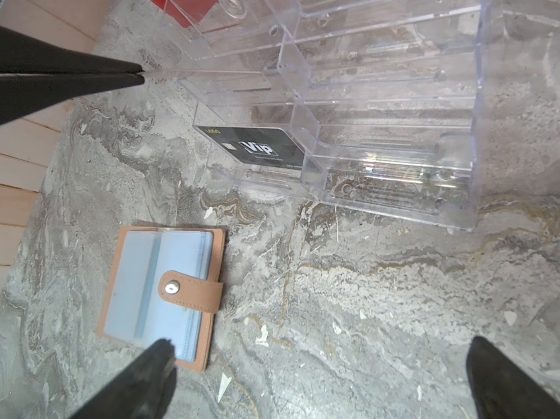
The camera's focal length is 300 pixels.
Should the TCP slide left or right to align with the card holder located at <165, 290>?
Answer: Should be left.
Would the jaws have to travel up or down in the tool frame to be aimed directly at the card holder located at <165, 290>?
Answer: Move the gripper down.
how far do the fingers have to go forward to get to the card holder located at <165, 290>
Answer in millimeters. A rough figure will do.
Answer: 105 mm.
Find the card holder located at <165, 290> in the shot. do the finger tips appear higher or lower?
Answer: In the shot, the finger tips appear lower than the card holder located at <165, 290>.
